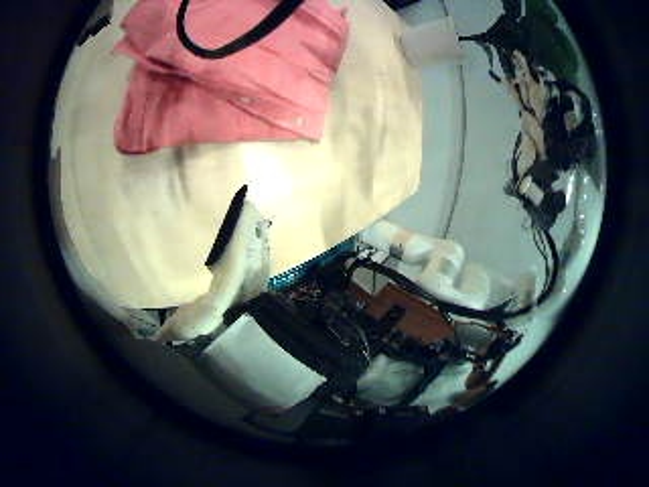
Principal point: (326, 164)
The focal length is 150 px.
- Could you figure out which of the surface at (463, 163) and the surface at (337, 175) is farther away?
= surface at (463, 163)
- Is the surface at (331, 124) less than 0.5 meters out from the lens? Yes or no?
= yes
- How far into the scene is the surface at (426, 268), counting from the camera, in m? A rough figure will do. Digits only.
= 0.28
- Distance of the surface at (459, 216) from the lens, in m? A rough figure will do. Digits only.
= 0.84
